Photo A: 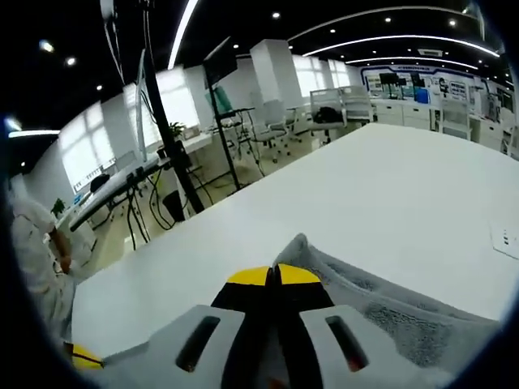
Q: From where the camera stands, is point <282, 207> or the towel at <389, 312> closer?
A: The towel at <389, 312>.
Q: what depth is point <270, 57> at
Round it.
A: 10 ft.
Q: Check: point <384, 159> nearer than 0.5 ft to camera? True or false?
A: False.
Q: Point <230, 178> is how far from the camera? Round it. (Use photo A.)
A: 9 ft.
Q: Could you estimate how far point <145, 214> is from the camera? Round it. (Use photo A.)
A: 8 ft.
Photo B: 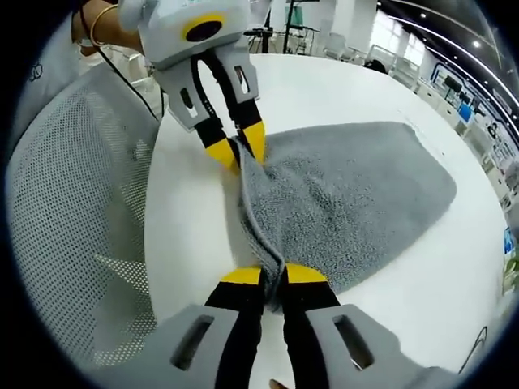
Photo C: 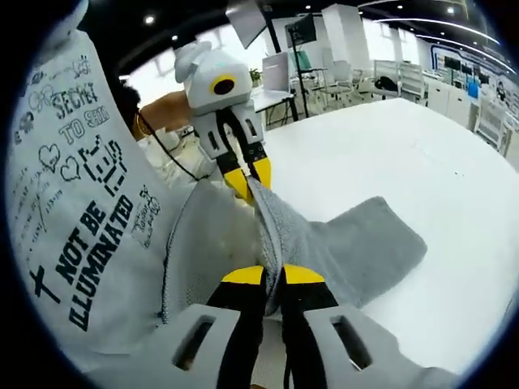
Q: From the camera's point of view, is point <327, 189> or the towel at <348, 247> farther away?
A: Point <327, 189>.
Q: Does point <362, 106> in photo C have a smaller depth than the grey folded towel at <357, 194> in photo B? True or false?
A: False.
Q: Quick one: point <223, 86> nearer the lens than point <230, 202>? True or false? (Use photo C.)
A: True.
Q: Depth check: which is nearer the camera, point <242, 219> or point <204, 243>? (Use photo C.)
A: Point <204, 243>.
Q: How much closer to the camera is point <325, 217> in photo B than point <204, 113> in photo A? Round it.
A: 13 ft.
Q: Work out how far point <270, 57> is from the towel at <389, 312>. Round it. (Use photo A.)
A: 15 ft.
